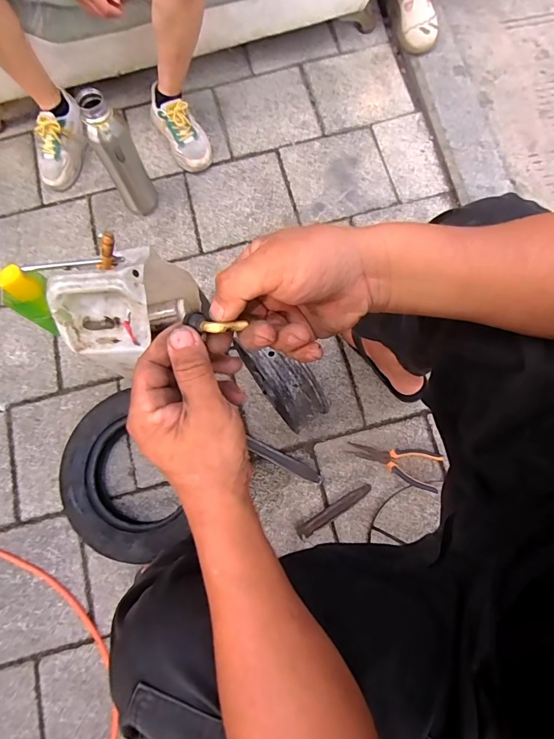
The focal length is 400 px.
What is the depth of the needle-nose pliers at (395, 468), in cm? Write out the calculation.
Opposite edges: (348, 443), (438, 492)
True span parallel to the image plane ≈ 21.2 cm
Span in pixels = √((438 − 348)² + (492 − 443)²) = 102 px
Depth = focal length × true span / span in pixels = 400 × 21.2 / 102 = 83.1 cm
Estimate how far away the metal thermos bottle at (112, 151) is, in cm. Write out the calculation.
Opposite edges: (87, 87), (144, 215)
True span parallel to the image plane ≈ 30.4 cm
Span in pixels = √((144 − 87)² + (215 − 87)²) = 140 px
Depth = focal length × true span / span in pixels = 400 × 30.4 / 140 = 86.9 cm
